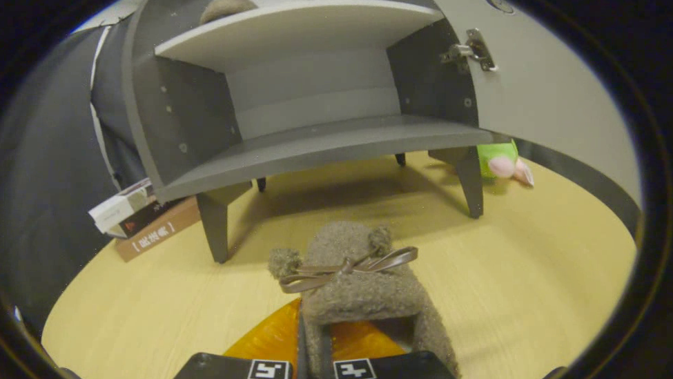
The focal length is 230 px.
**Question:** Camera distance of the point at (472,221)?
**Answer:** 0.250 m

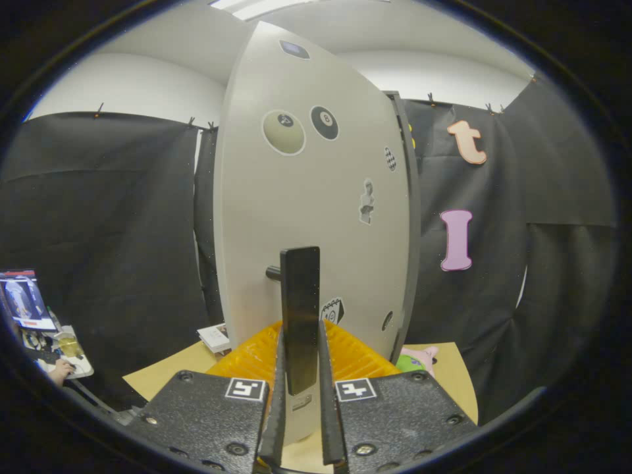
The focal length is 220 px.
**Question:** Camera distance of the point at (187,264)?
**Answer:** 1.134 m

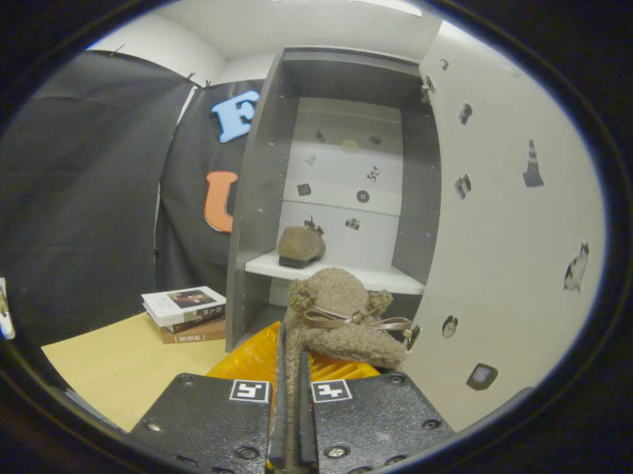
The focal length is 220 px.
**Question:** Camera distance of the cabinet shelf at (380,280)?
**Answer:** 0.409 m

